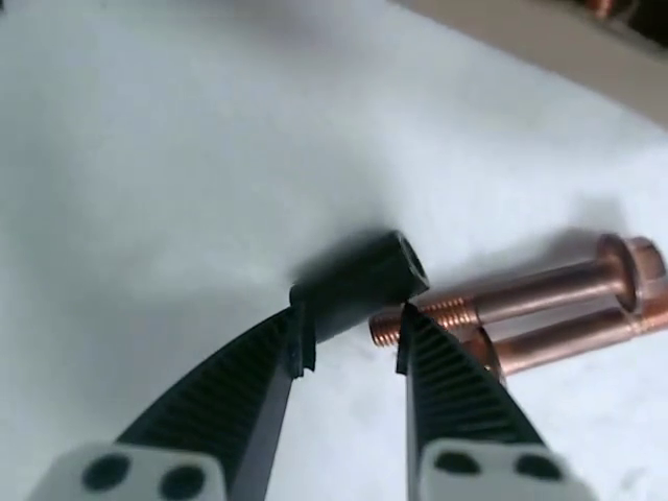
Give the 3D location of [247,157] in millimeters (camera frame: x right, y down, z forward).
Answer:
(-25, -24, 122)

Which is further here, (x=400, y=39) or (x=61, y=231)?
(x=61, y=231)

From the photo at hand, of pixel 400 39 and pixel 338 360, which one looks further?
pixel 338 360

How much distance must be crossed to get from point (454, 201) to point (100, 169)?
94mm

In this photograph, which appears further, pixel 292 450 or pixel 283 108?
pixel 292 450

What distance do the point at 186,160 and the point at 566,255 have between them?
10.6 cm

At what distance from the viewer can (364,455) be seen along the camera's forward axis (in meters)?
0.16

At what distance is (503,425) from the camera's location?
86mm

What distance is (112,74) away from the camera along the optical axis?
116mm

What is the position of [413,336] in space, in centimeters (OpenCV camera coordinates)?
(1.8, 2.2, 11.8)

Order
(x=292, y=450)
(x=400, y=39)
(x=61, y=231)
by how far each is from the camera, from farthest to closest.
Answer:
(x=292, y=450) > (x=61, y=231) > (x=400, y=39)

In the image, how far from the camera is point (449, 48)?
0.366ft

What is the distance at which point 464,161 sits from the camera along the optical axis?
4.77 inches

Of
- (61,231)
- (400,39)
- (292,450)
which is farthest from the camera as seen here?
(292,450)

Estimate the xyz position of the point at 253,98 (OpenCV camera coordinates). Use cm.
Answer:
(-2.2, -3.8, 11.7)

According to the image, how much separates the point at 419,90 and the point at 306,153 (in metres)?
0.03

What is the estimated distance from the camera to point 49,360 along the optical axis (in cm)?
14.6

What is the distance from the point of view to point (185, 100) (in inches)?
4.64

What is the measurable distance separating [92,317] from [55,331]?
0.01 m

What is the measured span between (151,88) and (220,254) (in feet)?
0.15

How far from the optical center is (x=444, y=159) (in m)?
0.12

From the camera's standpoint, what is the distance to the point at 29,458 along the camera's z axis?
160 millimetres

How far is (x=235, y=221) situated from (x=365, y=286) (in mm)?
40
